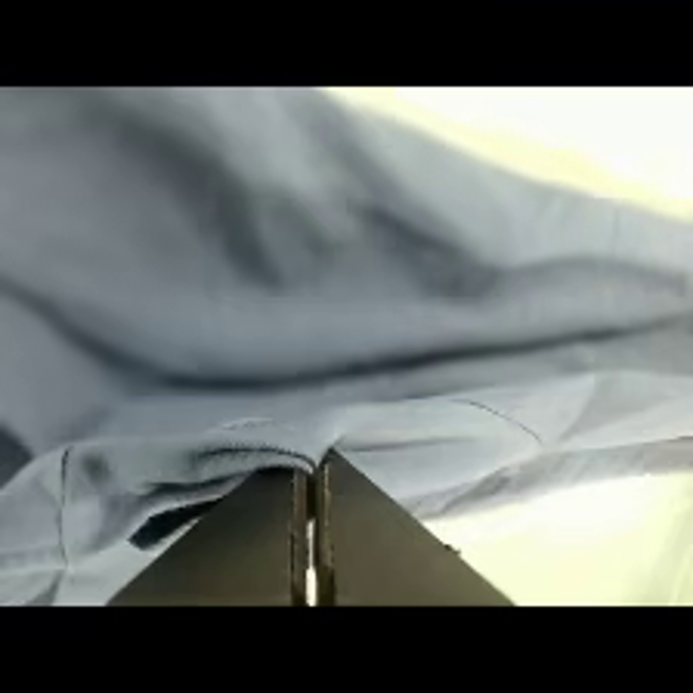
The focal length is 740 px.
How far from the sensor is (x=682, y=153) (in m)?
0.427

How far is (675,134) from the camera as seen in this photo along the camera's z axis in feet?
1.375

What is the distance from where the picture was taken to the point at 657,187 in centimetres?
41.9
